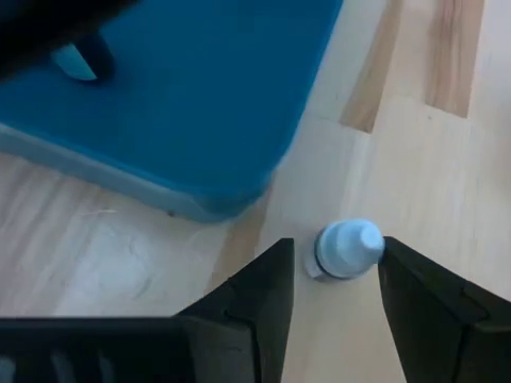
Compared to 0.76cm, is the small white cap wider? yes
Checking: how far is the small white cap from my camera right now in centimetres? Estimated at 10.4cm.
